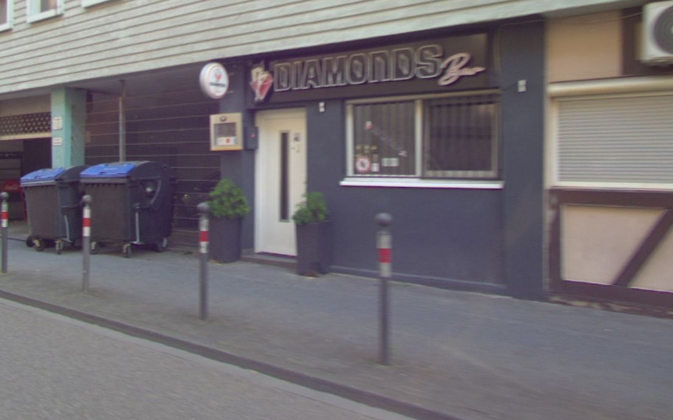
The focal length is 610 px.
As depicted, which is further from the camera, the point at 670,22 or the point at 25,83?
the point at 25,83

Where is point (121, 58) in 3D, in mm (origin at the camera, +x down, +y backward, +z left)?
(-2436, -9548, 3561)

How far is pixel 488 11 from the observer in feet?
21.0

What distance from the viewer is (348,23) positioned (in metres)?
7.27

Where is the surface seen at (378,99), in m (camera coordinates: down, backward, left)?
(-1.35, -7.62, -0.52)

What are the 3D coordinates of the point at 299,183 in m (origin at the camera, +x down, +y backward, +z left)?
(-0.36, -8.50, 0.53)

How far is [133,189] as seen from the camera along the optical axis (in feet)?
29.1

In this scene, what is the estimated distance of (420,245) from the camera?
736 cm

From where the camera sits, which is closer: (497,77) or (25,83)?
(497,77)

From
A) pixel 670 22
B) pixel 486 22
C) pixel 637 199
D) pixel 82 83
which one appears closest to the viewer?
pixel 670 22

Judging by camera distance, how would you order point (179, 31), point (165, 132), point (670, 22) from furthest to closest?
point (165, 132)
point (179, 31)
point (670, 22)

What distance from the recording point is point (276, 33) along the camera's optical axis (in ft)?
25.8

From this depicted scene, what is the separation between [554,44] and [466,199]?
6.02 ft

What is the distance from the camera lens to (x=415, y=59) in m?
7.15

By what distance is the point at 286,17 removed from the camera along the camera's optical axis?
25.5 feet

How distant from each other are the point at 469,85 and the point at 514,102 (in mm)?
520

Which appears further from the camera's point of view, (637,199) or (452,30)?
(452,30)

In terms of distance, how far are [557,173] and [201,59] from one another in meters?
5.00

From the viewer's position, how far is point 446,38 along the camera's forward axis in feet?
22.9

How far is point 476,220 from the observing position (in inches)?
274

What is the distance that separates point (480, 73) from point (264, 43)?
2.91m

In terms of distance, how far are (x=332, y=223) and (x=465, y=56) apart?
102 inches

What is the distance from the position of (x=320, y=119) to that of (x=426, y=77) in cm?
158
